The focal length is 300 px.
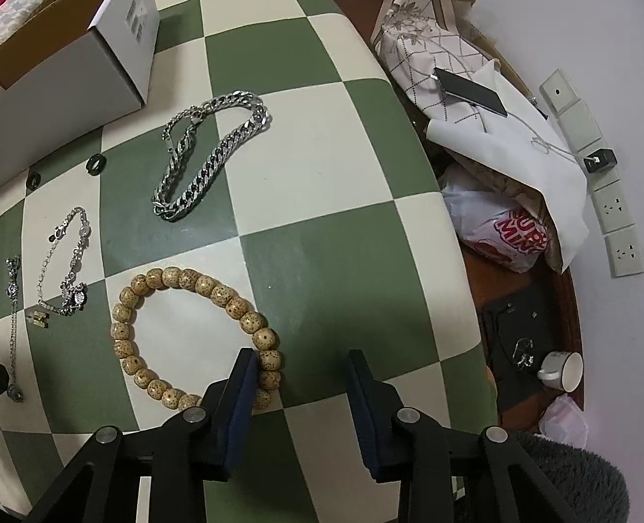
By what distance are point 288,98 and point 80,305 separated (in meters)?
0.162

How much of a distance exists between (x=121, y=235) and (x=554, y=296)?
2.763 ft

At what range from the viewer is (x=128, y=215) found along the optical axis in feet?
0.437

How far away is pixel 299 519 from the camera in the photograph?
4.34 inches

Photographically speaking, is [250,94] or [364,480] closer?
[364,480]

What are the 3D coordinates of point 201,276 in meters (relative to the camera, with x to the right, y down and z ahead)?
(-0.054, 0.006, 0.129)

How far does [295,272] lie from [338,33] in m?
0.172

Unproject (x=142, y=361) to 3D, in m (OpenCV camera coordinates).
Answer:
(-0.086, 0.047, 0.120)

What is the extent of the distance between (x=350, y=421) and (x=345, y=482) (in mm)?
35

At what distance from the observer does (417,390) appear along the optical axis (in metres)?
0.128

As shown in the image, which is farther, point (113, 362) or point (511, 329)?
point (511, 329)

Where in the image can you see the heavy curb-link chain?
(210, 152)

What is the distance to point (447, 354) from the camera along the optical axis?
0.132 meters

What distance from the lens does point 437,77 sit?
457mm

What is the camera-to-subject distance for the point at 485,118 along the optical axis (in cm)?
45.0

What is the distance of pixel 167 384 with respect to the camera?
120 mm

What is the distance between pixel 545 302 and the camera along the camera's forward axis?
589mm

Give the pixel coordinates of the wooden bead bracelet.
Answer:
(186,335)

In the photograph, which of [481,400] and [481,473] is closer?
[481,473]

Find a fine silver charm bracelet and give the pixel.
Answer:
(66, 264)

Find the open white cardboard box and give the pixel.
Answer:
[54,77]
